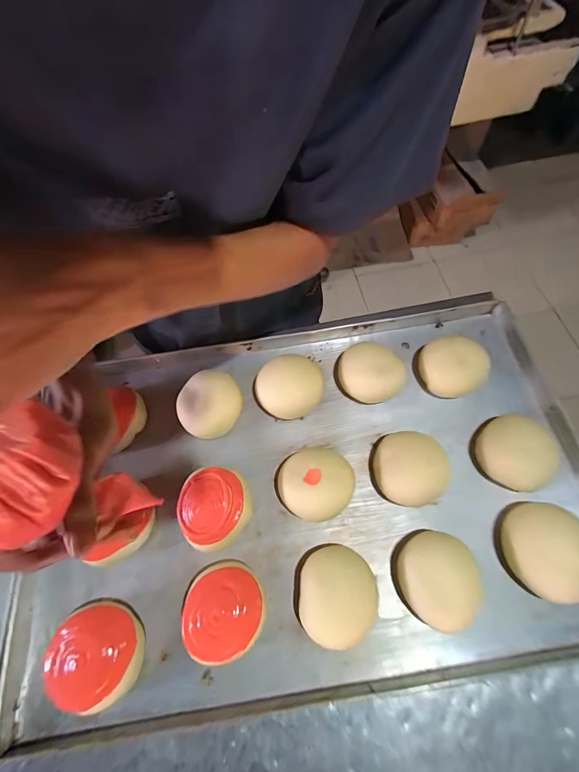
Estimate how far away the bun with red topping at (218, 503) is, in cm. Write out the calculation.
Endpoints: (214, 466), (214, 551)
Actual span ≈ 10.6 cm
Span in the image = 551 − 466 = 85 px
Focal length ≈ 340 px
Depth = focal length × actual span ÷ span in the image = 340 × 10.6 ÷ 85 = 42.4 cm
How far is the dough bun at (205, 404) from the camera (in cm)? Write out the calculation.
Endpoints: (209, 369), (209, 439)
Actual span ≈ 10.0 cm
Span in the image = 439 − 369 = 70 px
Depth = focal length × actual span ÷ span in the image = 340 × 10.0 ÷ 70 = 48.6 cm
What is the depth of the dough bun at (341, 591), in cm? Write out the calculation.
Endpoints: (336, 544), (336, 650)
Actual span ≈ 12.2 cm
Span in the image = 650 − 544 = 106 px
Depth = focal length × actual span ÷ span in the image = 340 × 12.2 ÷ 106 = 39.1 cm
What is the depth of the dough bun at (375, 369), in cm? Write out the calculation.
Endpoints: (335, 373), (406, 373)
Actual span ≈ 10.4 cm
Span in the image = 406 − 335 = 71 px
Depth = focal length × actual span ÷ span in the image = 340 × 10.4 ÷ 71 = 49.8 cm
